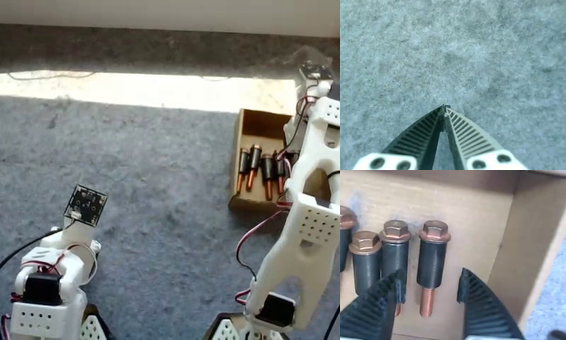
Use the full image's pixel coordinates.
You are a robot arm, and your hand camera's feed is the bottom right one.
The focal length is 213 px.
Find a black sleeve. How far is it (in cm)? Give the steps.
Location: (431, 261)
Edge pixels: (418, 263), (443, 266)
Size in pixels = √((443 - 418)² + (266 - 263)²) = 25 px
Actual size ≈ 1.7 cm
Depth = focal length × actual size / size in pixels = 213 × 1.7 / 25 = 14.5 cm
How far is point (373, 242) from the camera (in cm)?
13.4
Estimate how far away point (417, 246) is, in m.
0.15
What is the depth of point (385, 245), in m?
0.13
